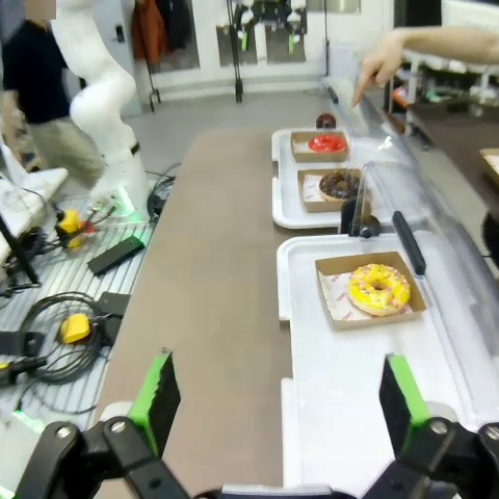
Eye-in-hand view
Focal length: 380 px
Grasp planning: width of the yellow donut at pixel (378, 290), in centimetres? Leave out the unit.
9.3
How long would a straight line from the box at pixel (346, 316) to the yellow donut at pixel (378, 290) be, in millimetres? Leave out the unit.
64
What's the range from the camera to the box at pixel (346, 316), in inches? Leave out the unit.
20.9
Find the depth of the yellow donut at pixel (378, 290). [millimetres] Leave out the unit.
541
